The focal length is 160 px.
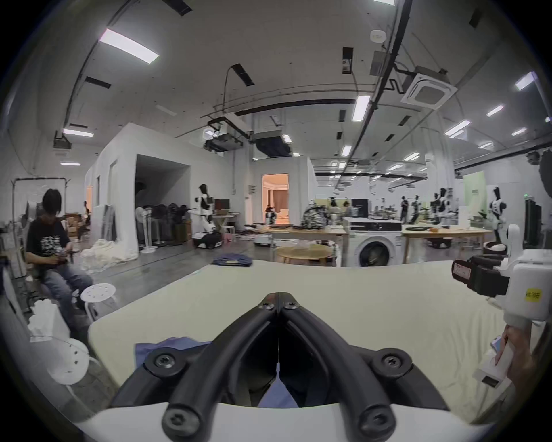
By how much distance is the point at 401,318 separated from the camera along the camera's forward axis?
0.444m

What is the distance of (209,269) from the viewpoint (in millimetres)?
983

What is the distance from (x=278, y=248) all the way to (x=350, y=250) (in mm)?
970

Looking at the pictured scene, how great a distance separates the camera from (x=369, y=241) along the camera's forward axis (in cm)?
146.4

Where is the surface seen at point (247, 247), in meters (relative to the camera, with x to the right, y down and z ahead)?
(-0.722, 0.662, 4.020)

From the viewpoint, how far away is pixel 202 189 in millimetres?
3697

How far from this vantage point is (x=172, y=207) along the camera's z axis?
168.31 inches

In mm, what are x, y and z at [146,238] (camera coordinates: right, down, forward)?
(-3130, 402, 3129)

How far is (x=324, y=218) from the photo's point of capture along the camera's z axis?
1817 mm

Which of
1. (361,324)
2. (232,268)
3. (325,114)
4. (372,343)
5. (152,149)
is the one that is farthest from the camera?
(325,114)

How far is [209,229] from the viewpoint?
12.340 feet

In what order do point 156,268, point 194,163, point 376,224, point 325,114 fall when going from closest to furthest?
1. point 376,224
2. point 156,268
3. point 194,163
4. point 325,114

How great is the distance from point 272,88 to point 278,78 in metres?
0.578

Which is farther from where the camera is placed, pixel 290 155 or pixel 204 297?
pixel 290 155

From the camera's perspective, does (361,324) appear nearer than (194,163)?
Yes

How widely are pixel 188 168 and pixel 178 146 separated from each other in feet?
2.654

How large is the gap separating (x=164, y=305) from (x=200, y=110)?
24.955ft

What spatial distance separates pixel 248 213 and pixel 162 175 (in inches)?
147.16

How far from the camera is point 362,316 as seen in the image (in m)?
0.521

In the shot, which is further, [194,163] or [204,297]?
[194,163]

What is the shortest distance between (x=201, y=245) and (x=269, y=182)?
15.098 feet

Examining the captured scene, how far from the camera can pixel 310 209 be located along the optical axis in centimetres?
187.4

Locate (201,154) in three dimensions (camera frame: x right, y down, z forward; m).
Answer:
(-2.597, -2.306, 5.015)
